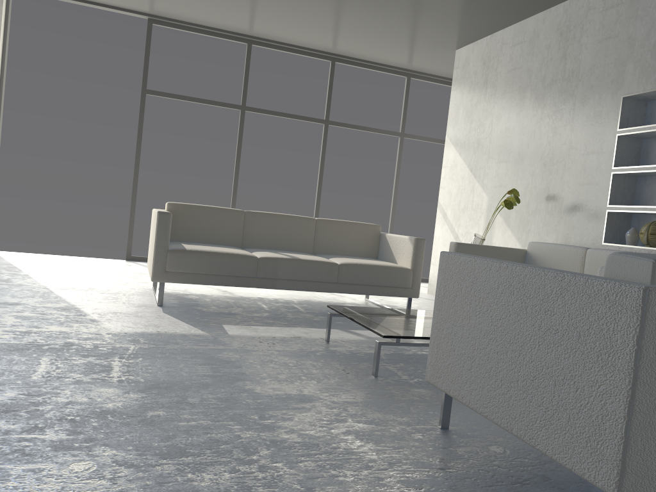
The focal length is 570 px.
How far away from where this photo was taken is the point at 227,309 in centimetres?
371

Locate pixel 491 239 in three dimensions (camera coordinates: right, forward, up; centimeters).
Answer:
(142, 495, 6)

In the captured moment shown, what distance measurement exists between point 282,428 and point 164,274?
203 cm

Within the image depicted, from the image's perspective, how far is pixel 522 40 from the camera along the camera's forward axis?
4.78 meters

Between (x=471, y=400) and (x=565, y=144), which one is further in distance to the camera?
(x=565, y=144)

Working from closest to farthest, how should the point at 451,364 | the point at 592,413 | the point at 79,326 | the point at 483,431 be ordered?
the point at 592,413 → the point at 451,364 → the point at 483,431 → the point at 79,326

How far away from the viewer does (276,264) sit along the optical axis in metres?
3.75

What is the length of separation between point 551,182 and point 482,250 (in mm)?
840

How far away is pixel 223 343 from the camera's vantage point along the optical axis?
2773 millimetres

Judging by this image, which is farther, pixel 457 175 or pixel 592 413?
pixel 457 175

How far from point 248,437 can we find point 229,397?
35 cm

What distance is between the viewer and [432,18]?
499 cm

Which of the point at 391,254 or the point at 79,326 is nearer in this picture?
the point at 79,326

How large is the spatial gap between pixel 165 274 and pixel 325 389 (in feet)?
5.60

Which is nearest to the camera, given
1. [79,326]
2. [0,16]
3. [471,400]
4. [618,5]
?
[471,400]

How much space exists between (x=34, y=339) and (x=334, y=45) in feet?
15.1

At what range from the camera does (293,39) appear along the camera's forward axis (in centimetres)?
600

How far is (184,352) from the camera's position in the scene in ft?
8.30

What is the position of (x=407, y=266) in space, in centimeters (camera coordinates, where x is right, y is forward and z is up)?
(59, 417, -15)

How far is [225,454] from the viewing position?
1.53 metres

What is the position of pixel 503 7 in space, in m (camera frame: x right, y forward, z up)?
(1.41, 4.57, 1.92)

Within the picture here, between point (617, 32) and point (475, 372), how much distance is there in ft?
10.6

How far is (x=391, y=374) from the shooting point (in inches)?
99.6
